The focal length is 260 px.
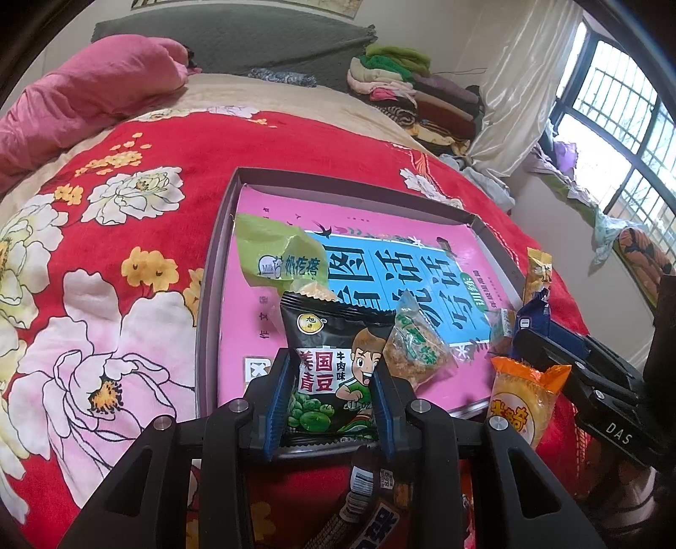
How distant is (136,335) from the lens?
12.1 cm

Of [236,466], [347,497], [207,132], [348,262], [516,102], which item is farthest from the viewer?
[516,102]

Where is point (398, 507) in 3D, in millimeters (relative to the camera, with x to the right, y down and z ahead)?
(27, 90, 77)

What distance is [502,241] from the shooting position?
350 millimetres

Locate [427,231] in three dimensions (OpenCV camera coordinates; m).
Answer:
(0.109, -0.067, 0.283)

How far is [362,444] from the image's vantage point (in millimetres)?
96

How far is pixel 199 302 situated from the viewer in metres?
0.114

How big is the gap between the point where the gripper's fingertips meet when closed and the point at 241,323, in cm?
5.7

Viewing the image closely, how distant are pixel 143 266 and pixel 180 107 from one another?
0.600 meters

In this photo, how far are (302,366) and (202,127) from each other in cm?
40.8

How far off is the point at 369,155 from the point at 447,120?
4.931ft

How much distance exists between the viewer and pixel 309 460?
10.3 centimetres

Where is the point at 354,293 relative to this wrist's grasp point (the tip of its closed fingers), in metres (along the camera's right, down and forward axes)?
(0.016, -0.032, 0.059)

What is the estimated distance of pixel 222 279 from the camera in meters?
0.155

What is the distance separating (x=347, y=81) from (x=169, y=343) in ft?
6.706

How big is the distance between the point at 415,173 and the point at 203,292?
0.459 m

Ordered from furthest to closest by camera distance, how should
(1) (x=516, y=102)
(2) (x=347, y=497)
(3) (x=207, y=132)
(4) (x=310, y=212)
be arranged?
(1) (x=516, y=102), (3) (x=207, y=132), (4) (x=310, y=212), (2) (x=347, y=497)

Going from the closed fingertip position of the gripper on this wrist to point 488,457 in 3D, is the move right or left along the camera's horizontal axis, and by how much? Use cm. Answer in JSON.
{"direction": "right", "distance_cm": 4.5}

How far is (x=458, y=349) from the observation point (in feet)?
0.593

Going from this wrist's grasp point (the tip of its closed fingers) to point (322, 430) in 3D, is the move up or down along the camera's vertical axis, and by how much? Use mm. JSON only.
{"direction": "down", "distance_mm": 27}

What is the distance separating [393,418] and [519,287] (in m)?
0.263

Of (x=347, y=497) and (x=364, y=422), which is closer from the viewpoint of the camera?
(x=347, y=497)

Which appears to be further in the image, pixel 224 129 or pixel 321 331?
pixel 224 129

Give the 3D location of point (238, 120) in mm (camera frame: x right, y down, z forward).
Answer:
(-170, -304, 374)

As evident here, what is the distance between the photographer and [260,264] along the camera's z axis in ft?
0.404

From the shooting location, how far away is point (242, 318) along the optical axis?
0.148 metres
